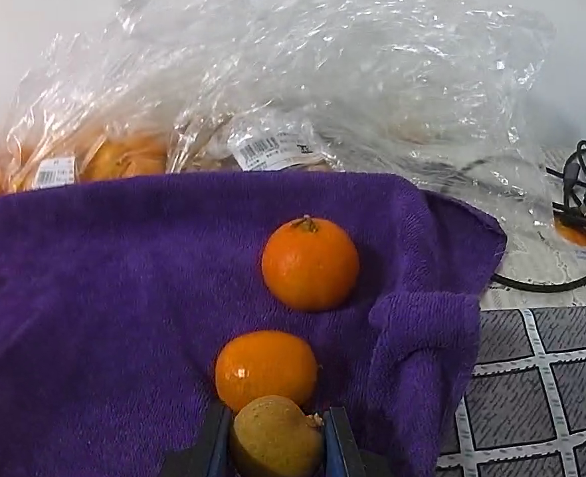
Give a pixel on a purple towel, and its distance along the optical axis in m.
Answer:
(109, 288), 0.207 m

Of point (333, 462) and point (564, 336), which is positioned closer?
point (333, 462)

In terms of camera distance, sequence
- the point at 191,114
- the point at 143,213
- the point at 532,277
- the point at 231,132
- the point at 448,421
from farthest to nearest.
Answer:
1. the point at 191,114
2. the point at 231,132
3. the point at 143,213
4. the point at 532,277
5. the point at 448,421

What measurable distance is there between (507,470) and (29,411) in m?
0.202

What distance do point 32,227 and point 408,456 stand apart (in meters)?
0.272

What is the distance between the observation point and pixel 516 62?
24.3 centimetres

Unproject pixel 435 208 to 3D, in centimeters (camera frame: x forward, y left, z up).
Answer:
(20.9, -7.5, 1.8)

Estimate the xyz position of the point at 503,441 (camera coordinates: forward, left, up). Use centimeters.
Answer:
(12.6, -8.1, -7.2)

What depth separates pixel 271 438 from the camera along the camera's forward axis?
0.316ft

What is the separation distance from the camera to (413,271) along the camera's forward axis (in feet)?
0.515

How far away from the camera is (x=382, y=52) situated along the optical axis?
0.846ft

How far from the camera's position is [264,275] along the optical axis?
7.10 inches

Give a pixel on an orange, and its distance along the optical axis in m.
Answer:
(267, 371), 0.131 m

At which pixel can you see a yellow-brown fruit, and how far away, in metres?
[279,442], 0.096 metres

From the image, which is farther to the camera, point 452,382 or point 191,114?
point 191,114

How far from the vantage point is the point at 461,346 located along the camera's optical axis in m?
0.116

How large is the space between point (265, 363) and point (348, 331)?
4.8 cm

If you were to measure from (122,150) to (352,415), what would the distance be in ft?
0.827

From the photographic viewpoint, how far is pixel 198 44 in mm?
296

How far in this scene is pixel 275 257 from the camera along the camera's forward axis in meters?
0.174
